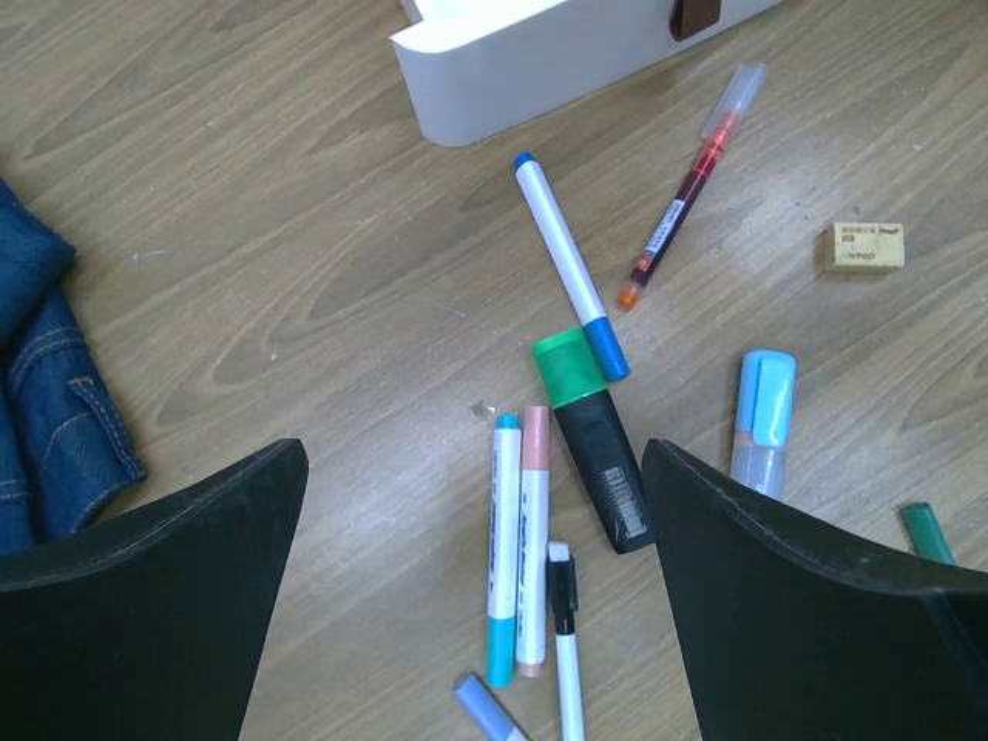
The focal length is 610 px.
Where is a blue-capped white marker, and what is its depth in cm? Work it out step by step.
Position in the image: (530, 176)
Edge pixels: (521, 155), (619, 378)
Size in pixels = sqrt((619 - 521)**2 + (378 - 155)**2) = 244 px
Actual size ~ 12.2 cm
Depth = focal length * actual size / size in pixels = 610 * 12.2 / 244 = 30.5 cm
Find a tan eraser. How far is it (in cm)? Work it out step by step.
Position in the image: (856, 247)
Edge pixels: (825, 247), (903, 247)
Size in pixels = 903 - 825 = 78 px
Actual size ~ 3.5 cm
Depth = focal length * actual size / size in pixels = 610 * 3.5 / 78 = 27.4 cm
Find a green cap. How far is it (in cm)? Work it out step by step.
Position in the image: (571, 374)
Edge pixels: (555, 335), (580, 399)
Size in pixels = sqrt((580 - 555)**2 + (399 - 335)**2) = 69 px
Actual size ~ 3.2 cm
Depth = focal length * actual size / size in pixels = 610 * 3.2 / 69 = 28.3 cm
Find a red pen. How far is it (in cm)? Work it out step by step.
Position in the image: (746, 84)
Edge pixels: (622, 307), (757, 64)
Size in pixels = sqrt((757 - 622)**2 + (307 - 64)**2) = 278 px
Actual size ~ 14.4 cm
Depth = focal length * actual size / size in pixels = 610 * 14.4 / 278 = 31.6 cm
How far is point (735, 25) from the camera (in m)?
0.317
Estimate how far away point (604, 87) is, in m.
0.316
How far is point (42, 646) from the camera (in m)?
0.064
